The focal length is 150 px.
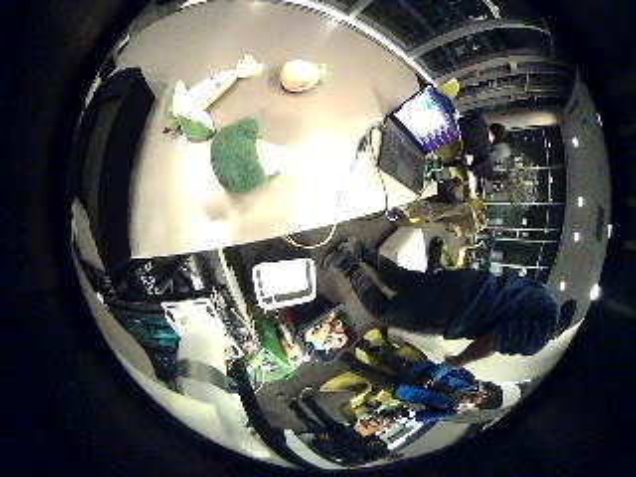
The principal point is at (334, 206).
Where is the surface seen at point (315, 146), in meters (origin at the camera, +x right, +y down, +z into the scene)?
(-0.062, -0.147, 0.404)

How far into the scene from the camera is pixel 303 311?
1030 millimetres

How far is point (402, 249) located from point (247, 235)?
1.27 m

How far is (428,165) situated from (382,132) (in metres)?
0.42

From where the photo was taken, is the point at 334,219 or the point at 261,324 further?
the point at 261,324

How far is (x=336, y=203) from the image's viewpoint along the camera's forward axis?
44.1cm

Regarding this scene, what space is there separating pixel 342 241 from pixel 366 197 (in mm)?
840

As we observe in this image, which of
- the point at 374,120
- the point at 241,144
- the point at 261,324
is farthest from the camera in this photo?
the point at 261,324

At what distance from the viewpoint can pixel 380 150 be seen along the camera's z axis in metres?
0.55

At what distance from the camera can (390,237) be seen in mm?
1473

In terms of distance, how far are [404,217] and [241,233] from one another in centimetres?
171.9

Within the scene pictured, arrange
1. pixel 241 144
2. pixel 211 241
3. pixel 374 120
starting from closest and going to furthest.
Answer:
pixel 241 144 → pixel 211 241 → pixel 374 120

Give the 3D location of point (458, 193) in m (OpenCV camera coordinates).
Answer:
(1.174, -0.043, 1.196)

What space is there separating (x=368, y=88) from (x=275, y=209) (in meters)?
0.60

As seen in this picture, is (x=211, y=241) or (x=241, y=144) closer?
(x=241, y=144)

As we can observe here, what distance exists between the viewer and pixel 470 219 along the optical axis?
1089 millimetres

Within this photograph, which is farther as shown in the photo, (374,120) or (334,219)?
(374,120)

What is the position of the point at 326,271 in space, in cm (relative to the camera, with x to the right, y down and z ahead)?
(-8.6, 61.5, 117.6)

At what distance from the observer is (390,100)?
0.62 m

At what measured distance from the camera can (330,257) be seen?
117.1 centimetres

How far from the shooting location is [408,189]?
668mm

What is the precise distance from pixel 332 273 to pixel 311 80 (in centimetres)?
130.0

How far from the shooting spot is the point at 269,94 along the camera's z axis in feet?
1.07
